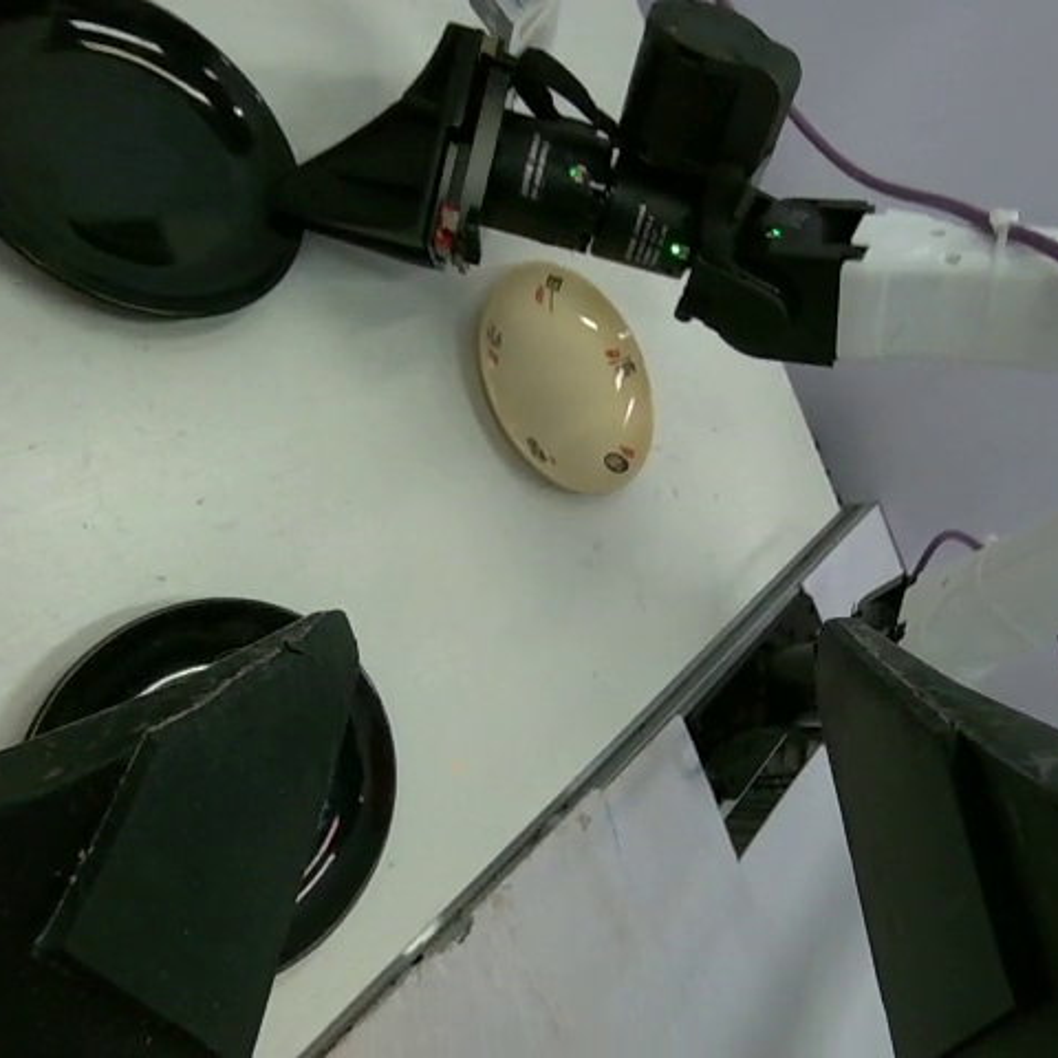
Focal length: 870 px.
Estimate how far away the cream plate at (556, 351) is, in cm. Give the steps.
Actual span ≈ 15.0 cm
Edges: (528, 266), (603, 492)
Span in pixels = √((603 - 528)² + (492 - 266)²) = 238 px
Depth = focal length × actual span / span in pixels = 870 × 15.0 / 238 = 54.8 cm
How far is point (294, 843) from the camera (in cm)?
12.3
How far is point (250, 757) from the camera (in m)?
0.11
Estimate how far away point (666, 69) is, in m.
0.35
